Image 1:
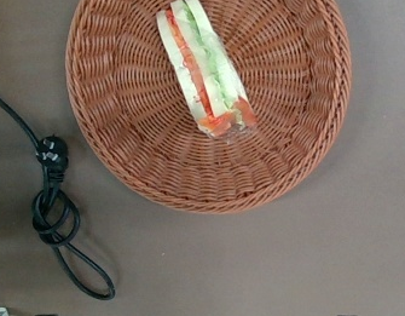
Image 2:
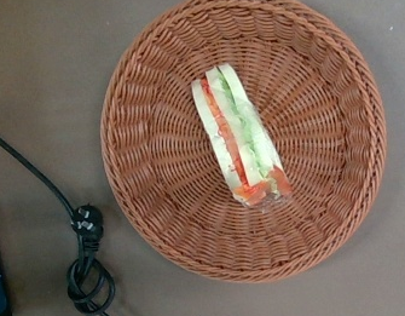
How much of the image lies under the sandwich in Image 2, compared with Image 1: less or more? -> less
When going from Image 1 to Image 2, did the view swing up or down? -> up
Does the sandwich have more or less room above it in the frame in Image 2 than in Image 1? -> more
